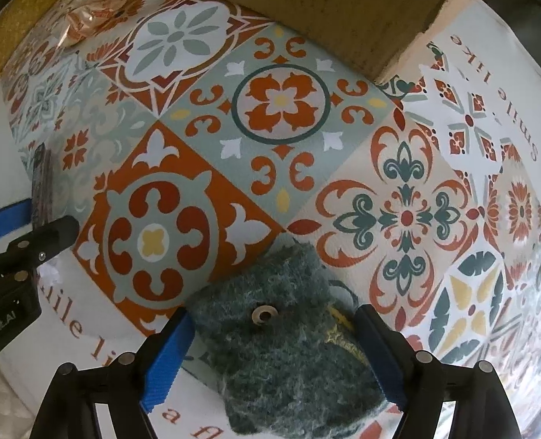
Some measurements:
The spot at <144, 347> sits 7.4 cm from the camera.
The distance between the lens and the spot at <78, 338> is 11.4 cm.
The image puts the spot at <229, 104> at a depth of 11.5 cm.
distance from the spot at <144, 347> to the spot at <393, 79> is roughly 19.0 cm
